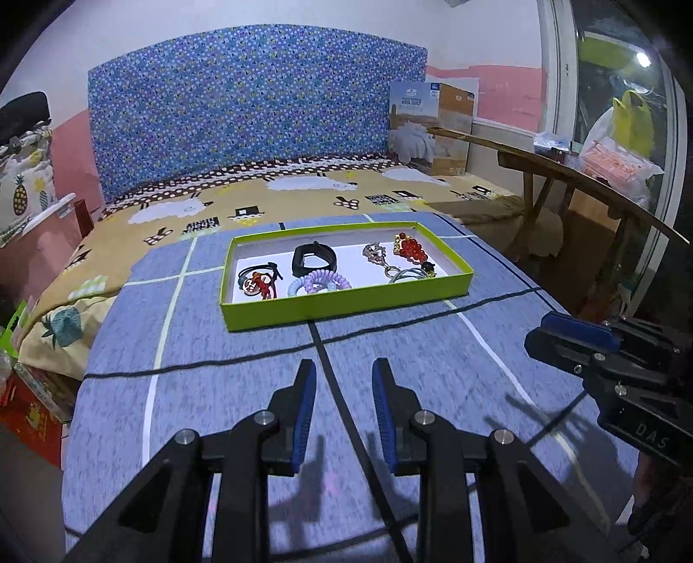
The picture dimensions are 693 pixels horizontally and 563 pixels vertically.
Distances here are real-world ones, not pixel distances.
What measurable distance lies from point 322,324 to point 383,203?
0.623 metres

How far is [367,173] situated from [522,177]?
79.9 centimetres

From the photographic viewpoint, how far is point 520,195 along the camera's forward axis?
106.1 cm

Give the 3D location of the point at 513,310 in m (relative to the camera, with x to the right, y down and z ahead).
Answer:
(0.210, 0.015, 0.279)

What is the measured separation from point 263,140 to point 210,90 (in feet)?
1.370

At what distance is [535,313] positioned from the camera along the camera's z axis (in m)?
0.274

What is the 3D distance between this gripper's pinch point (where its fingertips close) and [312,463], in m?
0.078

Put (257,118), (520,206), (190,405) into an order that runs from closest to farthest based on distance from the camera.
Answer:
1. (190,405)
2. (520,206)
3. (257,118)

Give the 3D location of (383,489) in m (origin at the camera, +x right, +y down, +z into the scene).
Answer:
(0.026, 0.119, 0.134)

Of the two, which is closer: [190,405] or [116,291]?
[190,405]

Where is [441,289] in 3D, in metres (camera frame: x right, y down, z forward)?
(0.109, -0.009, 0.283)

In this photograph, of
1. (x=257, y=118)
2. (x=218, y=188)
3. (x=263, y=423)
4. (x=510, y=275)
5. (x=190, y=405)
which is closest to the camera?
(x=263, y=423)

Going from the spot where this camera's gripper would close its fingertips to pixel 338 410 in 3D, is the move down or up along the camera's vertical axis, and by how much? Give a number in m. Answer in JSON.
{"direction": "down", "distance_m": 0.048}

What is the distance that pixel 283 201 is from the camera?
782 mm

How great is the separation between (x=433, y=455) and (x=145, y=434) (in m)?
0.204

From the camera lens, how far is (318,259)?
35.2cm

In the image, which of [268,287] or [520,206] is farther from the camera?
[520,206]

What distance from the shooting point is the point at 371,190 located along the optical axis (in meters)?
0.897

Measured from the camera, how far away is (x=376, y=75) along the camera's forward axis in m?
1.126

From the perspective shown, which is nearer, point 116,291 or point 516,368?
point 516,368

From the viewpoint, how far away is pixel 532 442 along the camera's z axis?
147 millimetres

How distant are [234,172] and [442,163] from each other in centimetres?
105.4

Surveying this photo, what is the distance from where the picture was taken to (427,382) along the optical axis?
203mm

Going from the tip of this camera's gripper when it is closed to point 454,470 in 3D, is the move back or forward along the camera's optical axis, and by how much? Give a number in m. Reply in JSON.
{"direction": "back", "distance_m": 0.076}

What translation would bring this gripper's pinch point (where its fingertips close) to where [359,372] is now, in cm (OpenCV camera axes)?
(1.4, 2.6, 8.0)

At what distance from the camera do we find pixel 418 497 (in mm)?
128

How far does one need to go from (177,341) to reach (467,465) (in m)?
0.259
